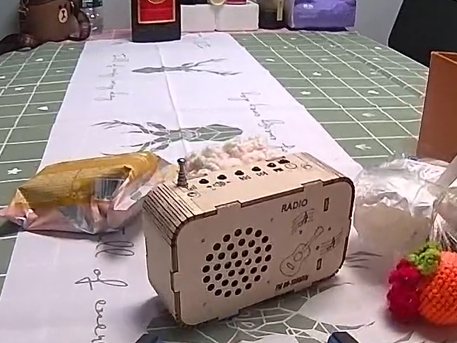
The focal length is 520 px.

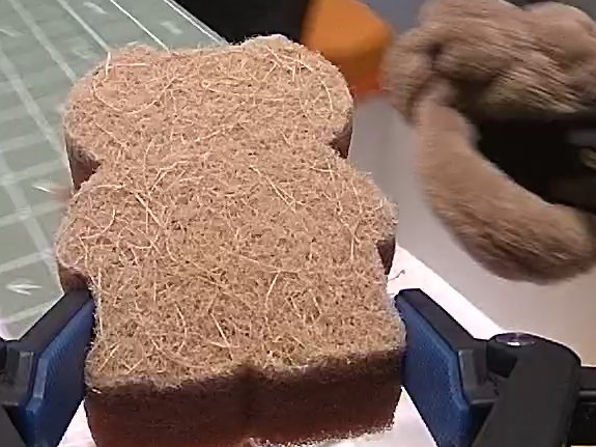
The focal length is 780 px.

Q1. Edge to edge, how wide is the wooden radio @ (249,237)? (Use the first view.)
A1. 0.078 metres.

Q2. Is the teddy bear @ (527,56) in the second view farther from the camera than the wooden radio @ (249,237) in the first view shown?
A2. No.

